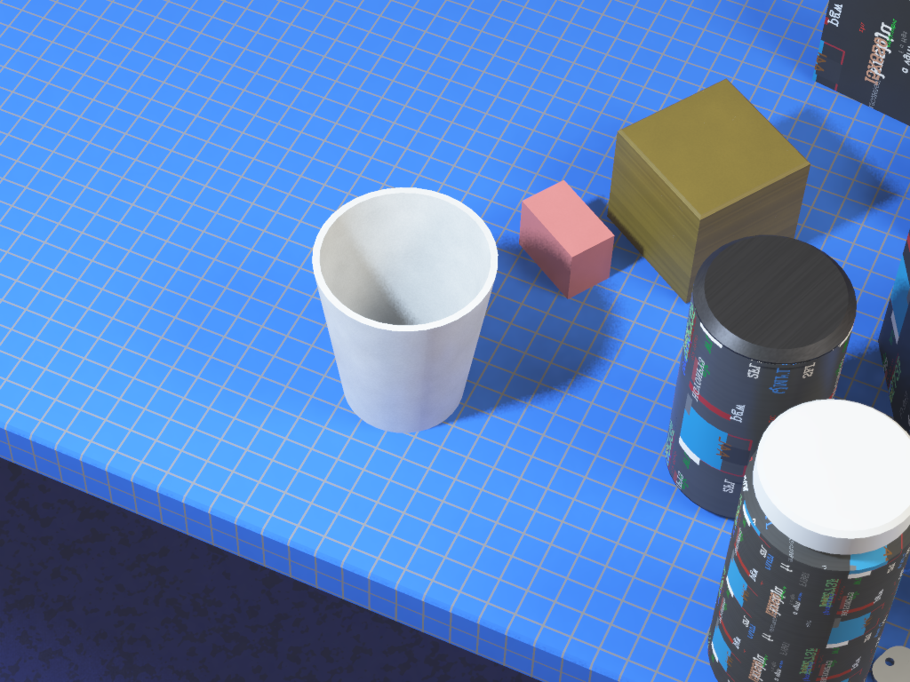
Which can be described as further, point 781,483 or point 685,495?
point 685,495

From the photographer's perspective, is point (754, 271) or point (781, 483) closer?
point (781, 483)

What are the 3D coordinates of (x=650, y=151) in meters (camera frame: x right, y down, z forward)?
(0.089, -0.086, 1.047)

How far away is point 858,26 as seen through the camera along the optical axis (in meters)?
1.119

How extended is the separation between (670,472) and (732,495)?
0.036 m

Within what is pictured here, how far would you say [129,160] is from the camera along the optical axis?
1120 millimetres

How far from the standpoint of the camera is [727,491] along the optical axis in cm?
98.3

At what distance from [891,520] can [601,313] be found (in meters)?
0.267

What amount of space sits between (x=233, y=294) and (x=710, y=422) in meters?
0.246

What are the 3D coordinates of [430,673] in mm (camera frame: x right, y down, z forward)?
(-20, 271, 1870)

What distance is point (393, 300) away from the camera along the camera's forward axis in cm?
103.8

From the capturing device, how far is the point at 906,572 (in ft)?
3.244

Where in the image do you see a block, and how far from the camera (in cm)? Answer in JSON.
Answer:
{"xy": [566, 239], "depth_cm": 105.6}

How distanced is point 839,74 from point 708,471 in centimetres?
26.8

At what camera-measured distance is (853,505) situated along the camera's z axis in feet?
2.740

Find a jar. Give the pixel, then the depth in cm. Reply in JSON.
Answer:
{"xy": [814, 548], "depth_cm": 83.8}

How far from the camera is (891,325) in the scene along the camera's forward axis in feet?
3.398

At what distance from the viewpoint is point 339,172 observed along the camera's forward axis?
44.03 inches

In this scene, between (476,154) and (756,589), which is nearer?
(756,589)
